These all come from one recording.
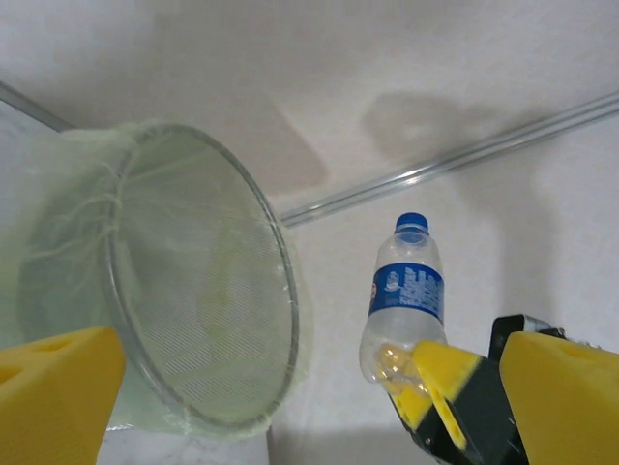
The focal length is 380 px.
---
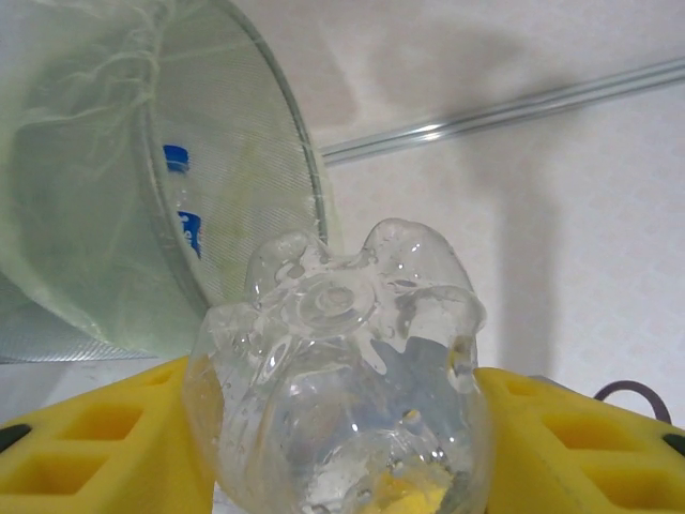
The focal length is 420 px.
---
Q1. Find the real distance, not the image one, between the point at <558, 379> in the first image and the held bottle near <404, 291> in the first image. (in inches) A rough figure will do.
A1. 8 in

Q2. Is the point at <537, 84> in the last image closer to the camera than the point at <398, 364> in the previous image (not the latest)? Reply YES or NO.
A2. NO

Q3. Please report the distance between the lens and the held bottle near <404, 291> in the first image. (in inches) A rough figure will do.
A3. 11 in

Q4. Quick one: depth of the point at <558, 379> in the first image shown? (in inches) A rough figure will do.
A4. 3 in

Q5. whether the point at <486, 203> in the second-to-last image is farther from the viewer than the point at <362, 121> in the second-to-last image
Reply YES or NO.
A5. YES

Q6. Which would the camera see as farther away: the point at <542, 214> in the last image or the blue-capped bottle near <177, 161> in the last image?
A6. the point at <542, 214> in the last image

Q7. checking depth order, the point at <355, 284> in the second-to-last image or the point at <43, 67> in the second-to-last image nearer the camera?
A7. the point at <43, 67> in the second-to-last image

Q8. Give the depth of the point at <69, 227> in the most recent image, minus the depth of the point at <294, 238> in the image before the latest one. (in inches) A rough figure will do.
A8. -31 in

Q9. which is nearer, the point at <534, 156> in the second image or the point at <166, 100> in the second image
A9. the point at <166, 100> in the second image

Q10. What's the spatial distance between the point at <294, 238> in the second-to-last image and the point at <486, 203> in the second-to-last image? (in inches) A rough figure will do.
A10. 18 in

